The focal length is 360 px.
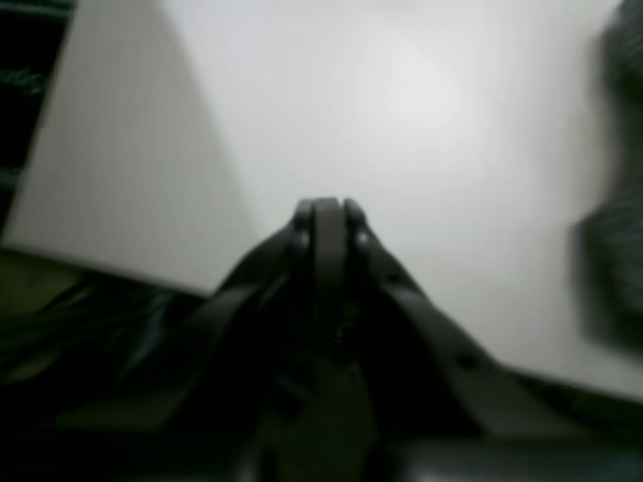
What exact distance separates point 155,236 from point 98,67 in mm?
112

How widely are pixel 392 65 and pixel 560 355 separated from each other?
0.181 metres

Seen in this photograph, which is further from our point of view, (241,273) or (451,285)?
(451,285)

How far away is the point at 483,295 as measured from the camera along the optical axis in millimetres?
192

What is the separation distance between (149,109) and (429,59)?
165 millimetres

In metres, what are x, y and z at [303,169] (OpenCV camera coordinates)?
(-0.010, -0.040, 0.205)

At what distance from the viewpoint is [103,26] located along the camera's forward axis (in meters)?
0.224

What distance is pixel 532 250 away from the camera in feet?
0.630

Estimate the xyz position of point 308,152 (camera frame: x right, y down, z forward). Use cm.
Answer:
(-0.7, -5.0, 20.6)

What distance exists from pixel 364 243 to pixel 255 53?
0.549 ft

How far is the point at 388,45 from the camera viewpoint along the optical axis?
20.7cm

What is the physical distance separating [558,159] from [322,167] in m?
0.126

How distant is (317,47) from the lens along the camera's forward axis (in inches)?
8.29

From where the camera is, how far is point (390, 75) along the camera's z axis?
0.206 metres

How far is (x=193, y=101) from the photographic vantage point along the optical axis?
0.703 ft

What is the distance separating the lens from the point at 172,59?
0.717 ft

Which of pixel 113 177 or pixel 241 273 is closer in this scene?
pixel 241 273

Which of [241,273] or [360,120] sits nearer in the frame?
[241,273]

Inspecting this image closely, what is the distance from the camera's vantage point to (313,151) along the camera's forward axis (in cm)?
20.6

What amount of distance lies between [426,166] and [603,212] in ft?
0.306

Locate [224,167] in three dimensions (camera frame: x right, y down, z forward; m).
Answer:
(-0.055, -0.042, 0.209)
